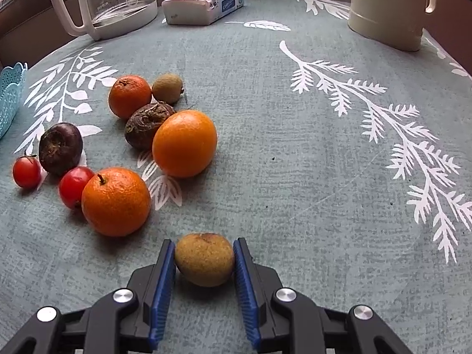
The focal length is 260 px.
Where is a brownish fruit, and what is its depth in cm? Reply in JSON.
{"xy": [205, 260], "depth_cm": 10.7}
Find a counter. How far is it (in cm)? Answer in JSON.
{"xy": [311, 165], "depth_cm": 15.0}
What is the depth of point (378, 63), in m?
0.217
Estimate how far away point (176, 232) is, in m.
0.139
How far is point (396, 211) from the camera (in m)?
0.119
